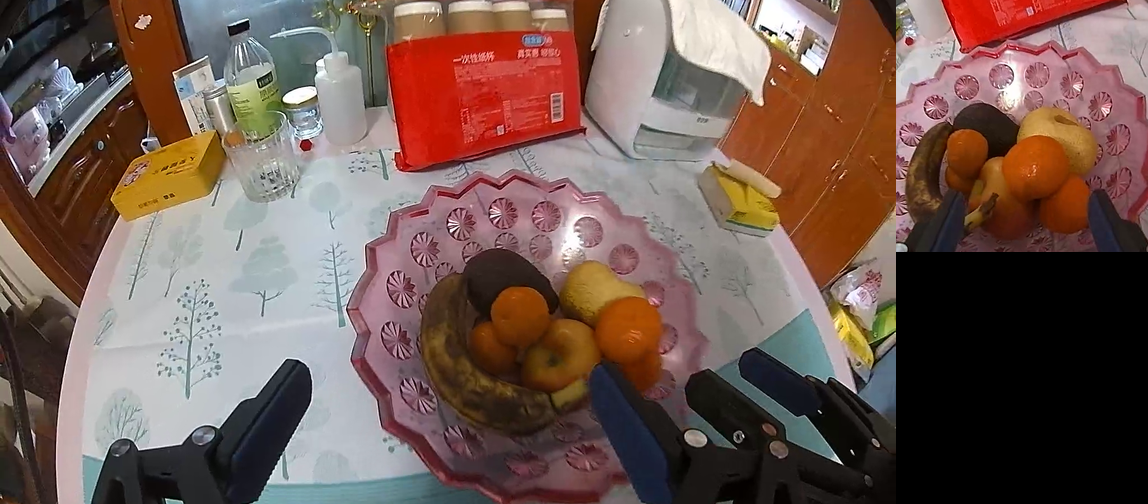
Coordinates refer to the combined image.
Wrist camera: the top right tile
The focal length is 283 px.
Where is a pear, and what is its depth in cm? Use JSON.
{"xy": [1061, 129], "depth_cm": 22.0}
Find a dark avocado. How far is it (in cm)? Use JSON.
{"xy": [985, 123], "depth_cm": 27.1}
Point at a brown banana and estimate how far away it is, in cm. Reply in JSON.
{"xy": [923, 173], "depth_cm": 24.7}
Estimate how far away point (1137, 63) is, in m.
0.356
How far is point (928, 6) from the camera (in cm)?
46.4
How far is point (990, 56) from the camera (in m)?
0.322
